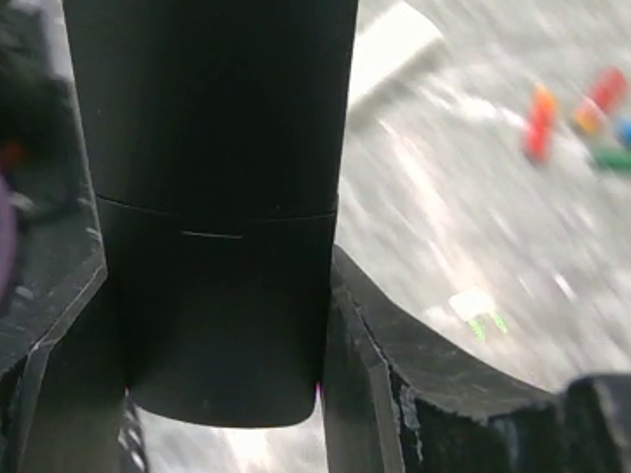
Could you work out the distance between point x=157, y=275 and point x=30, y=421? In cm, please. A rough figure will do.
4
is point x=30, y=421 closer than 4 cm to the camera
No
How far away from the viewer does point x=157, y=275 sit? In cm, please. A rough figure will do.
11
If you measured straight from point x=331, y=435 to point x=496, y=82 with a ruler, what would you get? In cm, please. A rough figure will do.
37
